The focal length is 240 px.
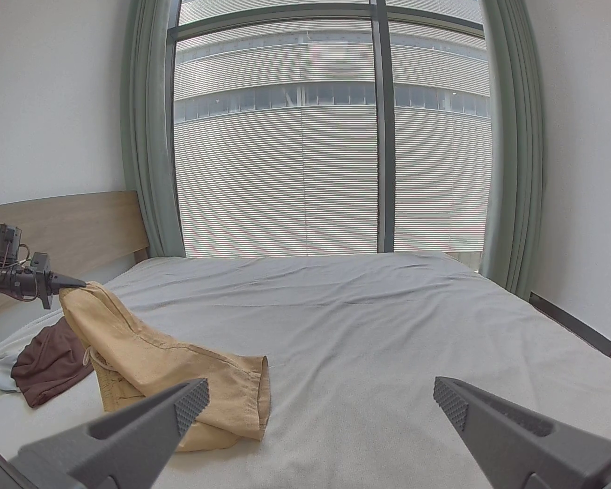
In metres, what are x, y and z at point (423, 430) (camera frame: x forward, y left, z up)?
(0.308, -0.192, -0.306)

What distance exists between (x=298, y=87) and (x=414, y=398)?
171.0 centimetres

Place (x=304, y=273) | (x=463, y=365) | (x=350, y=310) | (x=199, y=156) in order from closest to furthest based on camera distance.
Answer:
(x=463, y=365), (x=350, y=310), (x=304, y=273), (x=199, y=156)

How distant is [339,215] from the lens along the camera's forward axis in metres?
1.593

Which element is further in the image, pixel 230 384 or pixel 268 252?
pixel 268 252

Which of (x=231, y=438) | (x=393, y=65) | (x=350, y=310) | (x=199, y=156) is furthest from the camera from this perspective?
(x=199, y=156)

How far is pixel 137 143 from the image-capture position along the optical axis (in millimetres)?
1349

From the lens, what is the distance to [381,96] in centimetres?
132.1

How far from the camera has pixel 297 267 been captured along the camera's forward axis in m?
1.257

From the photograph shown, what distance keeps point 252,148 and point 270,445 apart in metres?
1.567

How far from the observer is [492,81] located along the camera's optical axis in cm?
113.6

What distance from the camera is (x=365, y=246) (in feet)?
5.338

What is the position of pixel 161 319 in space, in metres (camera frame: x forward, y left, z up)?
(0.741, 0.496, -0.250)

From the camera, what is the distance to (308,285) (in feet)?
3.273

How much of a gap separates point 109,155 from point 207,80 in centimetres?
81.7

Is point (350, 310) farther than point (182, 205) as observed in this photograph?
No

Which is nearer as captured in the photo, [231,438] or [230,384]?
[231,438]

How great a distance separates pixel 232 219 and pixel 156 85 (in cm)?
103.5

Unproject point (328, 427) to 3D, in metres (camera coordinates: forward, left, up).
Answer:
(0.347, -0.036, -0.310)

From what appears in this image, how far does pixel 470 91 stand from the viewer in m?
1.257

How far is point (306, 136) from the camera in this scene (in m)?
1.502

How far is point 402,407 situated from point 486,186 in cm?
159.0

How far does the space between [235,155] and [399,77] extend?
3.824ft
